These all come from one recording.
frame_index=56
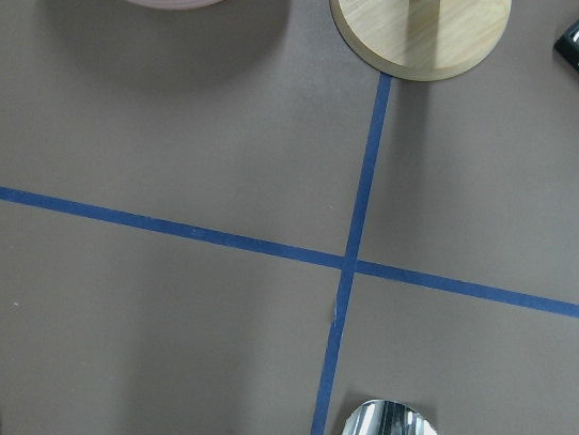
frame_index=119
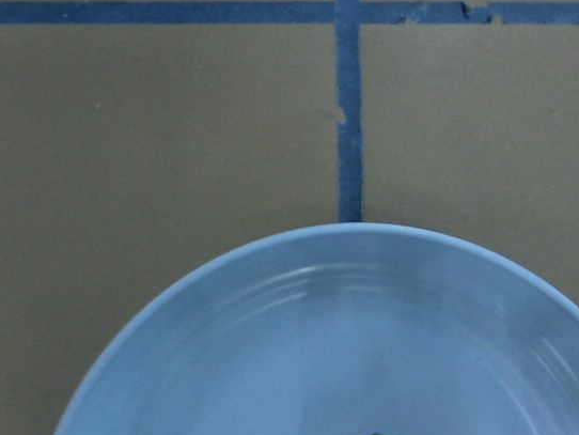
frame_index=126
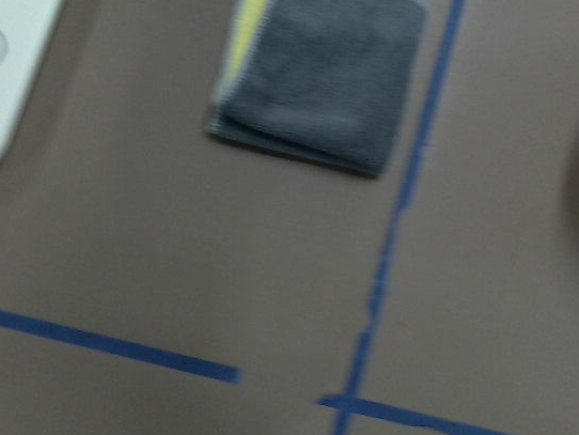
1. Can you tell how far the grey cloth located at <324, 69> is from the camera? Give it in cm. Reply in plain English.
Seen from the camera, the grey cloth located at <324, 69> lies at a depth of 32.5 centimetres.
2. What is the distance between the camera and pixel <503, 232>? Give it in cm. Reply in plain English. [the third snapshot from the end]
The depth of pixel <503, 232> is 38.4 centimetres.
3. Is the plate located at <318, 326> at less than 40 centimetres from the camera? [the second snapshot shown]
yes
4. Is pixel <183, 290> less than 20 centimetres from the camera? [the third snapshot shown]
no
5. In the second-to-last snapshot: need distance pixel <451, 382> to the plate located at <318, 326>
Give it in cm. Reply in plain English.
The segment joining pixel <451, 382> and the plate located at <318, 326> has a length of 5.1 centimetres.
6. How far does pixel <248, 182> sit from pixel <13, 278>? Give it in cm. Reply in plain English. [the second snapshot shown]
The vector from pixel <13, 278> to pixel <248, 182> has a length of 9.3 centimetres.
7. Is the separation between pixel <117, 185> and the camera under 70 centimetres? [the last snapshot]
yes
